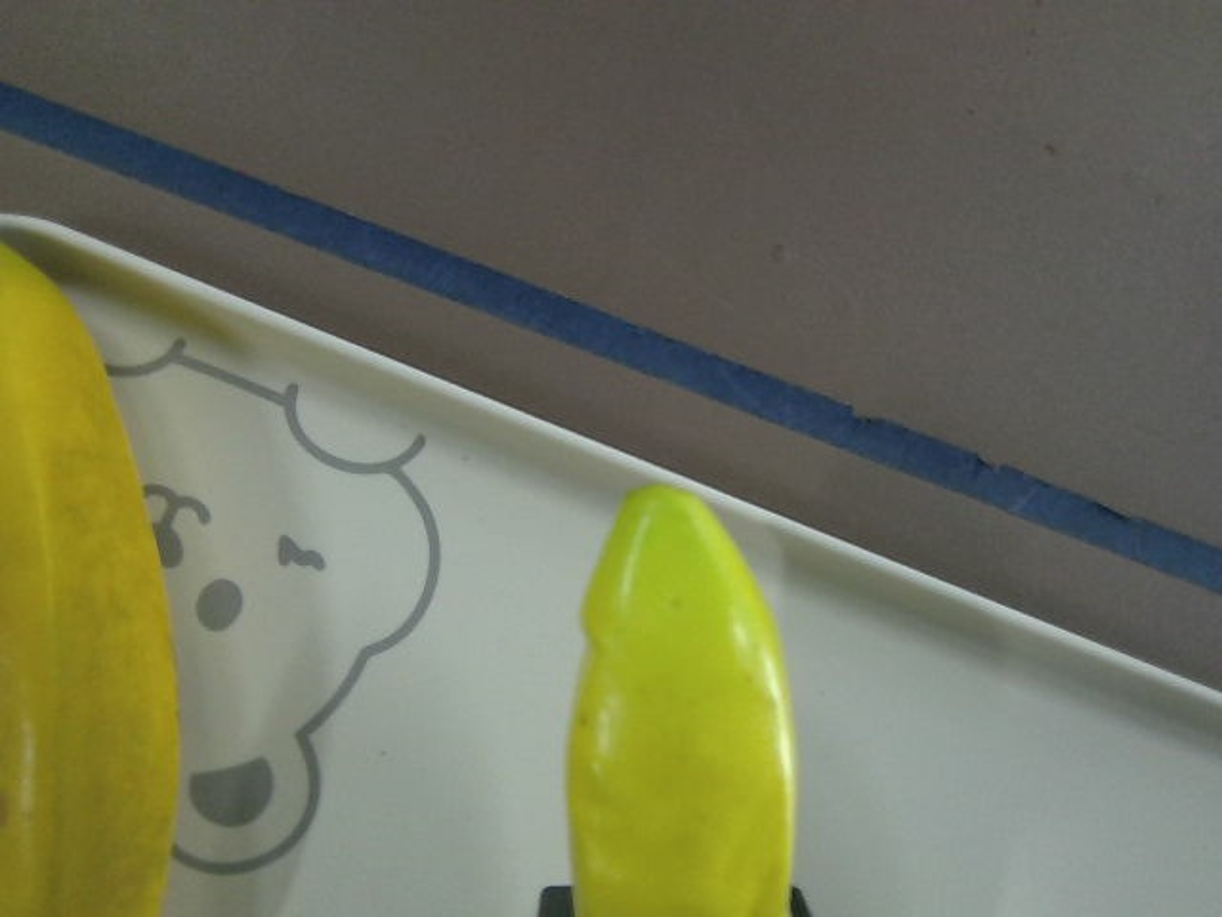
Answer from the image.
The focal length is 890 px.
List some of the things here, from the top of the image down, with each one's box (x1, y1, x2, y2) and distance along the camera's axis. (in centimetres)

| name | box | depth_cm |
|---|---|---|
| blue tape strip | [0, 82, 1222, 592] | 19.5 |
| white tray | [0, 218, 1222, 917] | 18.8 |
| yellow toy banana | [0, 245, 179, 917] | 15.0 |
| yellow toy banana | [569, 487, 794, 917] | 12.9 |

